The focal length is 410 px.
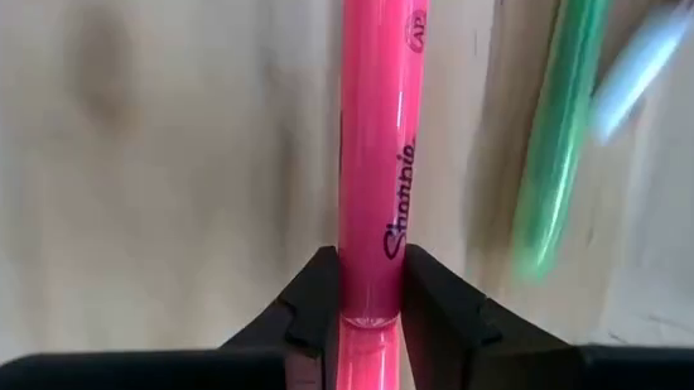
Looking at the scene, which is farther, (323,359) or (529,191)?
(529,191)

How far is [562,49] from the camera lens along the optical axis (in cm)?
10.7

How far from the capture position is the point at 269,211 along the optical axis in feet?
0.387

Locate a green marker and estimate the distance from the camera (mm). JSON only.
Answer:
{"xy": [559, 129], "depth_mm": 111}

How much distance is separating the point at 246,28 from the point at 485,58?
0.211ft

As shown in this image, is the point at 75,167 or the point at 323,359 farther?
the point at 75,167

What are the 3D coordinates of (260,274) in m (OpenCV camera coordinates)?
(-0.026, 0.024, 0.122)

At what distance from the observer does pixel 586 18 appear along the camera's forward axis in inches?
4.07

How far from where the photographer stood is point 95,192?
0.381 feet

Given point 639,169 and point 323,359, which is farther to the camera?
point 639,169

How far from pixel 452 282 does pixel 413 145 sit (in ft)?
0.098

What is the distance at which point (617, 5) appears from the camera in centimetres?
10.8

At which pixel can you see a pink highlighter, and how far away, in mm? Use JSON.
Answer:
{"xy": [376, 116], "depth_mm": 84}

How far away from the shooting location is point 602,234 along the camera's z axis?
0.121 metres

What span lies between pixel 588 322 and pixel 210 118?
0.128 m

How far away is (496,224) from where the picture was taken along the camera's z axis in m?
0.120

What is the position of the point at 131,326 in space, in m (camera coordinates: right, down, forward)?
(-0.067, 0.041, 0.125)

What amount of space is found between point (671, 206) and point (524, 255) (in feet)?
0.143

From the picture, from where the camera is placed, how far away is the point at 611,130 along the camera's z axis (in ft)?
0.373
